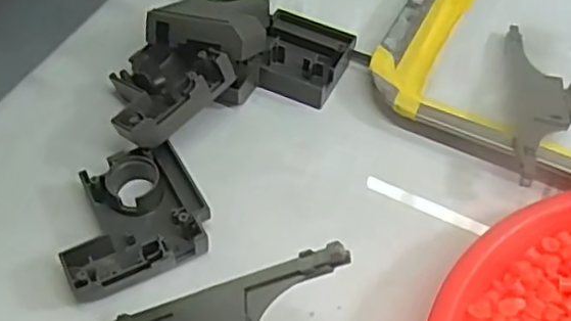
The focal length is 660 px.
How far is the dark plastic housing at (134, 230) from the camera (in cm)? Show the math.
Endpoints: (59, 256), (203, 196)
Real size ≈ 8.8 cm
Apparent size = √((203 − 59)² + (256 − 196)²) = 156 px
Depth = focal length × real size / apparent size = 660 × 8.8 / 156 = 37.2 cm
